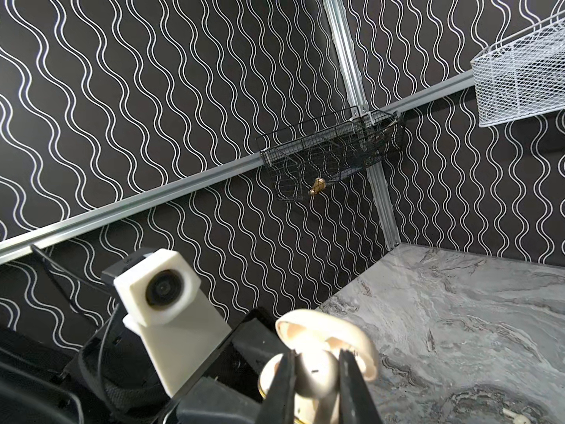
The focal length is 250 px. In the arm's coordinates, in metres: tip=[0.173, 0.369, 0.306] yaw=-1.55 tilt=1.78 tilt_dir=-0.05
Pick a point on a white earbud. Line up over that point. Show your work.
White earbud: at (521, 421)
Spot straight below the gripper: (314, 366)
Error right in the picture ~ 0.168 m
Error up in the picture ~ 0.156 m, ignoring height (the point only appears below the landing spot because of the viewpoint)
Picture right, in the arm's axes = (cos(yaw), sin(yaw)) = (cos(-1.55), sin(-1.55)) = (0.021, -1.000)
Picture up, in the arm's axes = (-sin(yaw), cos(yaw)) = (1.000, 0.021)
Move = error right * picture right + error up * picture up = 0.168 * (0.021, -1.000) + 0.156 * (1.000, 0.021) = (0.160, -0.165) m
New position = tip + move = (0.173, 0.369) + (0.160, -0.165) = (0.333, 0.204) m
Distance to move = sqrt(0.160**2 + (-0.165)**2) = 0.230 m
Lined up before the move (within 0.02 m)? 0.230 >= 0.02, so no
